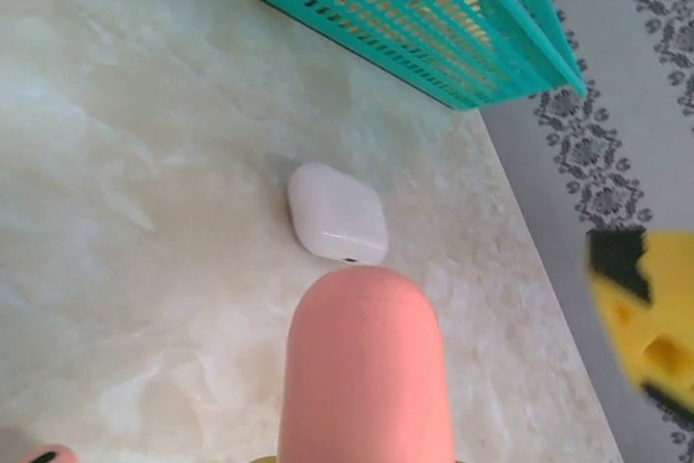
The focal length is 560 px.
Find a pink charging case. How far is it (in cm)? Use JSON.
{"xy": [366, 397], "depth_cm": 6.1}
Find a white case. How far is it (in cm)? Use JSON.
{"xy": [337, 216], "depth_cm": 25.2}
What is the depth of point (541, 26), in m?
0.51
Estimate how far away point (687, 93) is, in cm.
56.5
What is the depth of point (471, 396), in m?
0.34
